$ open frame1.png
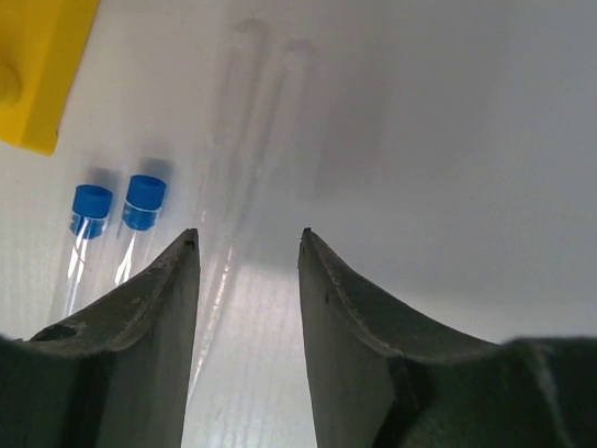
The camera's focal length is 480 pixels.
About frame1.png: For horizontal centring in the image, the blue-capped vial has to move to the right.
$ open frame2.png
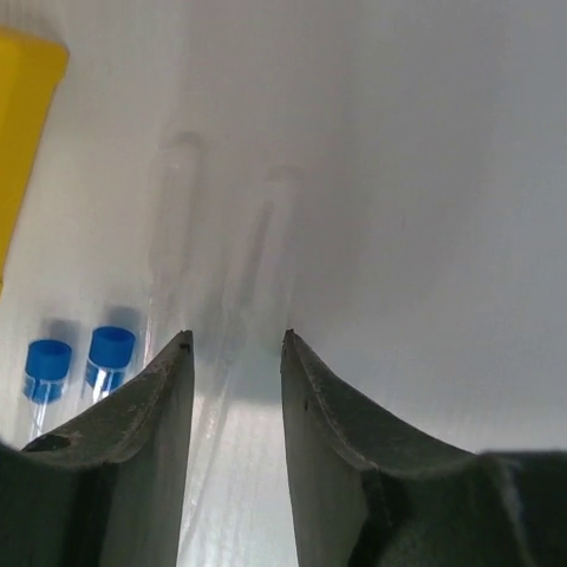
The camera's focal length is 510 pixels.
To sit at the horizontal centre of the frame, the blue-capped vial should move right.
